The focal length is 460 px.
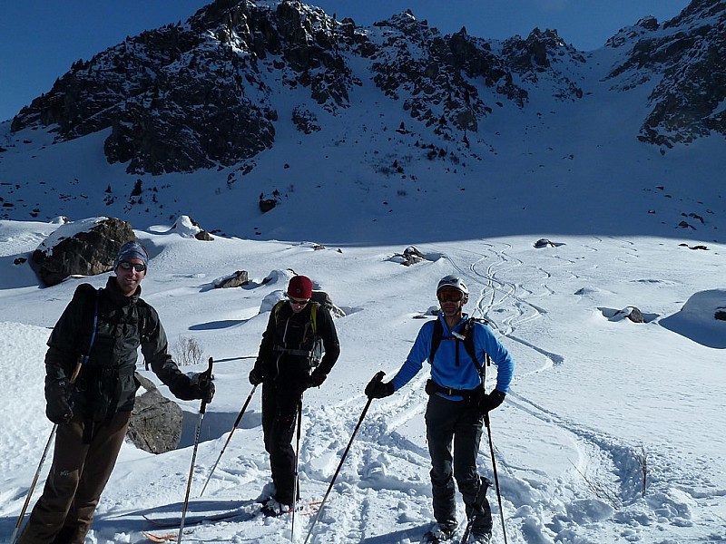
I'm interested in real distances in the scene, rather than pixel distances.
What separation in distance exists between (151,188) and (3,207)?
12.5 m

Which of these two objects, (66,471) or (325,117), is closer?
(66,471)

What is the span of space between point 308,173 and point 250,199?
23.2 feet

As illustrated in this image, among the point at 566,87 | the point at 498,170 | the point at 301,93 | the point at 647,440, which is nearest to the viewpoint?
the point at 647,440

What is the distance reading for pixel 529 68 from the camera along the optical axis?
79500 mm

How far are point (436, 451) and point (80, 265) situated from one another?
62.0 ft

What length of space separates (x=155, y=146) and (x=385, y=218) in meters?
29.2

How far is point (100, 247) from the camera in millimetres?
18672

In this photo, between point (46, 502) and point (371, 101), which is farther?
point (371, 101)

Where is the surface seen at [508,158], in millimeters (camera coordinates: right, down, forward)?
(17347, -13564, 54594)

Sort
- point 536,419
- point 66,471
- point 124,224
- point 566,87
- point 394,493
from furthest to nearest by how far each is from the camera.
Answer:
point 566,87, point 124,224, point 536,419, point 394,493, point 66,471

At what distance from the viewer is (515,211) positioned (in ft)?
129

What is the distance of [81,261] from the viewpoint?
18281mm

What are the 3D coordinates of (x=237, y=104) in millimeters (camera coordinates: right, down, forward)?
(-15063, -20066, 54938)

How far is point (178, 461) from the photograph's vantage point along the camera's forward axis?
468cm

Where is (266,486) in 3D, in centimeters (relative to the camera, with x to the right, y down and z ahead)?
(-86, 190, 406)

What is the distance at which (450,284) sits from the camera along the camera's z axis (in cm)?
355

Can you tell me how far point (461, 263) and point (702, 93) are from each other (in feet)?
178

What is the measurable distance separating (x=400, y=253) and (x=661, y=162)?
4281cm

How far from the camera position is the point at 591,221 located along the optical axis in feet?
121

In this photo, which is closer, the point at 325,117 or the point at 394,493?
the point at 394,493

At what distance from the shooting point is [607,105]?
66.6 metres

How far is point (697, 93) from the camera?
57.7m
